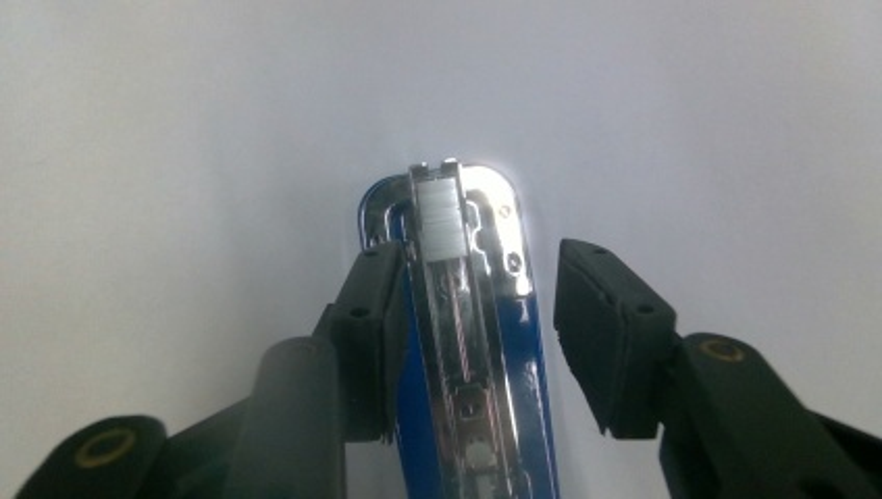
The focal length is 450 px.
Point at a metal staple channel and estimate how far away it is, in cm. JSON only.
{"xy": [442, 223], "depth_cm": 13.4}
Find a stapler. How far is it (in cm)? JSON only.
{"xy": [469, 342], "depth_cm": 13.3}
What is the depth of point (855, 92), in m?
0.170
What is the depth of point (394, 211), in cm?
15.1
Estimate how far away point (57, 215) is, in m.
0.170
